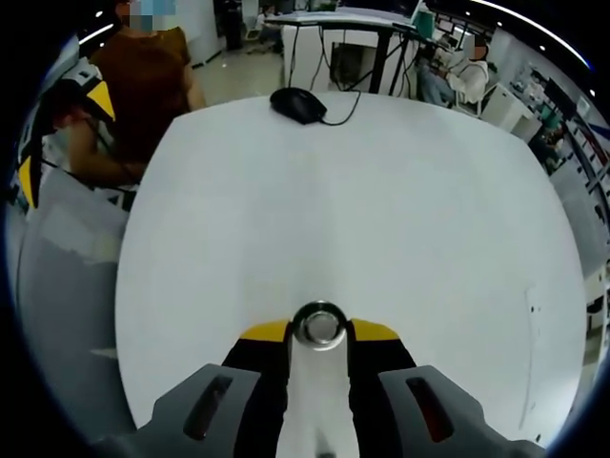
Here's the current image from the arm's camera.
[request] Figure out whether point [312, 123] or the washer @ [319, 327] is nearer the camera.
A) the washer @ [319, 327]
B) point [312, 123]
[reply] A
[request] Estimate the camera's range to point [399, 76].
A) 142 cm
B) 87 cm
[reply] A
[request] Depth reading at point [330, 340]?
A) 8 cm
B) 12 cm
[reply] B
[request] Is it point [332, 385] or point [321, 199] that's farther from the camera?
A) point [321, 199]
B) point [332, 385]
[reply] A
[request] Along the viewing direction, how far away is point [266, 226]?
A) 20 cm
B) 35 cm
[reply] A
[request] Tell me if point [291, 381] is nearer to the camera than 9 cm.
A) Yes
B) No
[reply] B
